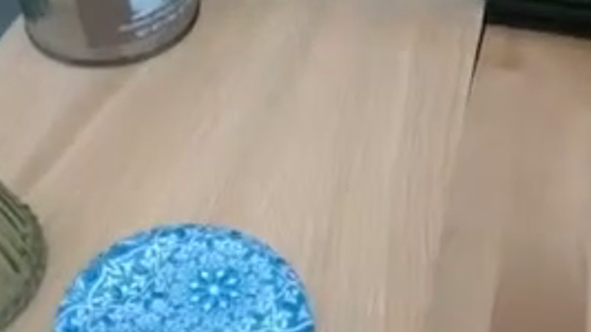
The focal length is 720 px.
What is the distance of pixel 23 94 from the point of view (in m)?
0.28

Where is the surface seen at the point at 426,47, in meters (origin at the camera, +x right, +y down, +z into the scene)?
(0.052, -0.047, 0.306)

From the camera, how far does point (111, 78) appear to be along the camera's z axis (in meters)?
0.29

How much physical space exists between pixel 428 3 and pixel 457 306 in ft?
0.53

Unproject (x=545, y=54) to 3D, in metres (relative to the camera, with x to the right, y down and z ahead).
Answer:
(0.178, -0.079, 0.548)

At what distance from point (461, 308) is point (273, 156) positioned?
180 mm

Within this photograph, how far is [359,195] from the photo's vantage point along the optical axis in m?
0.25

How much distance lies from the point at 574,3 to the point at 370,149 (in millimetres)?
373

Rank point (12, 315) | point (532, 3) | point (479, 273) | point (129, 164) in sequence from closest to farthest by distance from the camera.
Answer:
point (12, 315)
point (129, 164)
point (479, 273)
point (532, 3)

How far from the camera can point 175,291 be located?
0.556 ft

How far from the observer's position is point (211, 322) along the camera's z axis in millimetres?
164

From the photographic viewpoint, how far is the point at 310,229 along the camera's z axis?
0.773 ft

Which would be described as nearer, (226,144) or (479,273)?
(226,144)

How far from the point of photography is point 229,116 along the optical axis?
0.899 feet

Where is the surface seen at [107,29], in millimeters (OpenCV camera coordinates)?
(-74, -53, 282)

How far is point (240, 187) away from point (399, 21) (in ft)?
0.38

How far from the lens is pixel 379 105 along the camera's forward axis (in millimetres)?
280

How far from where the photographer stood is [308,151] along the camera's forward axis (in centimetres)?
26.1

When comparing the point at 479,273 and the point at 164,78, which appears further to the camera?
the point at 479,273

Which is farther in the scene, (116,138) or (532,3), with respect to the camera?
(532,3)

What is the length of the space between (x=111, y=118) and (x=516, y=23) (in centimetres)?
38.7

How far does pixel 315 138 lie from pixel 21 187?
107 mm

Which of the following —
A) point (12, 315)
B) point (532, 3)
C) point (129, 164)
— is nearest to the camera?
point (12, 315)
